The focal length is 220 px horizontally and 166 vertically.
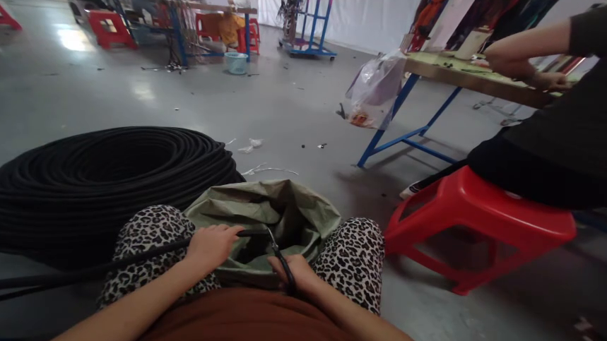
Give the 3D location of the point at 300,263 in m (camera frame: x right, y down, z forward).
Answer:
(-0.007, 0.235, 0.434)

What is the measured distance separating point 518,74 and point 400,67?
0.41m

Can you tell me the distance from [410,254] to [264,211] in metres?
0.62

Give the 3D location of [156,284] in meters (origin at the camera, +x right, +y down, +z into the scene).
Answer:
(-0.202, 0.208, 0.313)

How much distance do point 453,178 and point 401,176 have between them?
2.140ft

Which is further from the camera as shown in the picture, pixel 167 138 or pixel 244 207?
pixel 167 138

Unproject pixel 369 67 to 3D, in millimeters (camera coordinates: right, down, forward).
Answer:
(246, -515, 822)

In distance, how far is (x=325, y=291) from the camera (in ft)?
1.24

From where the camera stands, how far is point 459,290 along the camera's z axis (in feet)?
2.96

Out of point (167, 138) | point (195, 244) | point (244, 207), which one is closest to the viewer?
point (195, 244)

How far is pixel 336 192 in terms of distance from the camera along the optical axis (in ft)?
3.99

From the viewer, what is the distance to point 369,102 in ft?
3.44

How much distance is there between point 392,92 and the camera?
0.98 meters

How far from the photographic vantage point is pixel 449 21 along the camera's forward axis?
3.359ft

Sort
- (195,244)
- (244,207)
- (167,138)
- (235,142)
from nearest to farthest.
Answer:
(195,244), (244,207), (167,138), (235,142)

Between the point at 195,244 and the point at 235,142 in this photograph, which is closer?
the point at 195,244

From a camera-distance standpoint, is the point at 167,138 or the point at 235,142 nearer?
the point at 167,138

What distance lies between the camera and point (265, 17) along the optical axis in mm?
6130

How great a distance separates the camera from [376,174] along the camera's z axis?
1399mm

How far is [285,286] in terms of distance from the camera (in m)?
0.42

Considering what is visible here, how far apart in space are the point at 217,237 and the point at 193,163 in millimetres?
545

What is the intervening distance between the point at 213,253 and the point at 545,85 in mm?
1033

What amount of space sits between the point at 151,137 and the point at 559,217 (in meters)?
1.40
